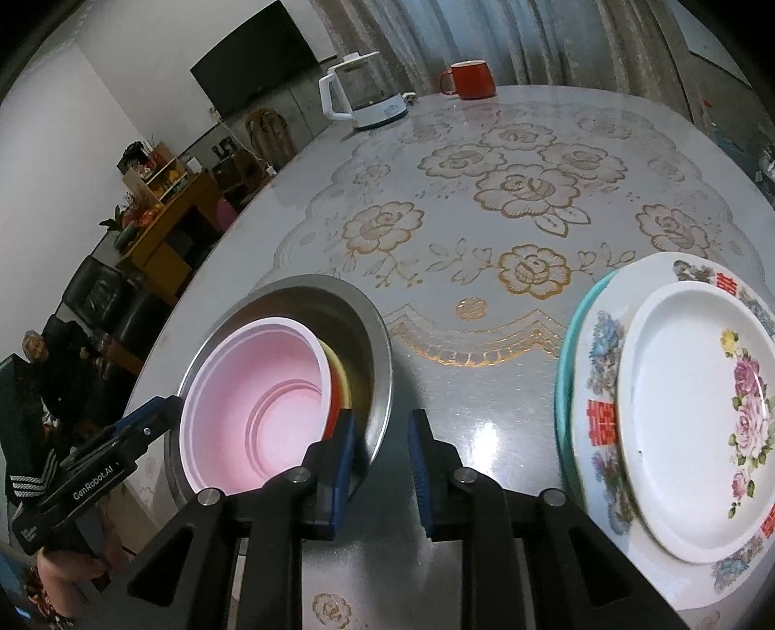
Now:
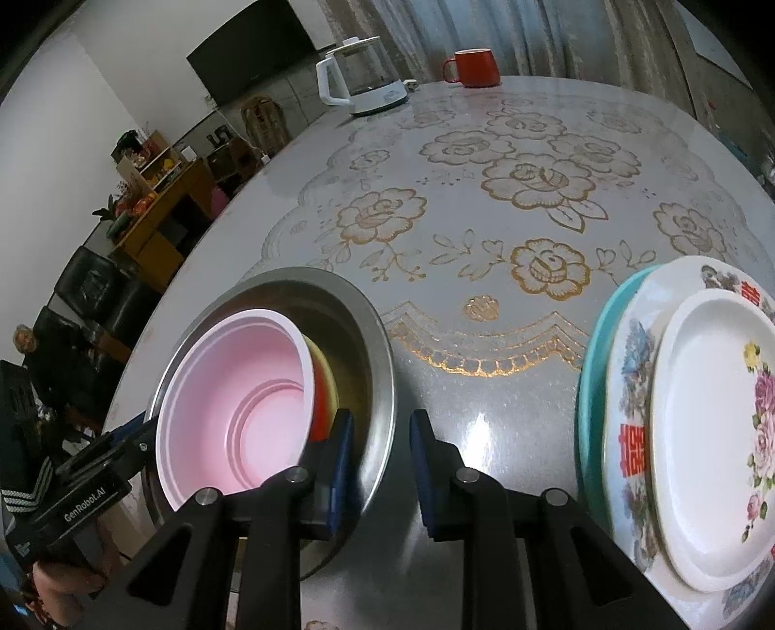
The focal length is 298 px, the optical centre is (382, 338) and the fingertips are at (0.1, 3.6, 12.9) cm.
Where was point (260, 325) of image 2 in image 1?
[277, 332]
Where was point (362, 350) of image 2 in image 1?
[367, 348]
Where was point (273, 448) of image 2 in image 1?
[288, 441]
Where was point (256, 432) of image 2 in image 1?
[272, 428]
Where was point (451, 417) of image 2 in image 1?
[443, 403]
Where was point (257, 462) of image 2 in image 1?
[273, 455]
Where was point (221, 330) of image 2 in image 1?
[240, 336]
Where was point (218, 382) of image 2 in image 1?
[236, 383]
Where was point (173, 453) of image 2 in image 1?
[196, 448]
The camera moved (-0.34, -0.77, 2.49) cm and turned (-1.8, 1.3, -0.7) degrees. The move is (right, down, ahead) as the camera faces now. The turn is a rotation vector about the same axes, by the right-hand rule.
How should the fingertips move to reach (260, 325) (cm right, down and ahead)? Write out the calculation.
Same point in image 1: (277, 332)
Lens distortion: small
Without the rotation = (277, 332) rotated by (1.8, -1.3, 0.7) degrees = (269, 321)
Parallax in x = 269 − 260 = 9 px, too small to triangulate
Depth by eye ≈ 14.8 cm
Right of the camera ≈ -6.4 cm
Down from the camera ≈ -0.7 cm
From the fingertips = (right, down, depth) − fingertips = (-6.4, -0.7, 14.8) − (0.1, 3.6, 12.9) = (-6.5, -4.3, 1.9) cm
Would closing now pinch that exact spot? no
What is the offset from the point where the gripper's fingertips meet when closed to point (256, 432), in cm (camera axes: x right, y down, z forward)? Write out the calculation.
Same point in image 1: (272, 428)
Lens distortion: too large to triangulate
Depth by eye ≈ 16.5 cm
Right of the camera ≈ -7.7 cm
Down from the camera ≈ 5.7 cm
From the fingertips = (right, down, depth) − fingertips = (-7.7, 5.7, 16.5) − (0.1, 3.6, 12.9) = (-7.8, 2.1, 3.6) cm
Would closing now pinch that exact spot? no
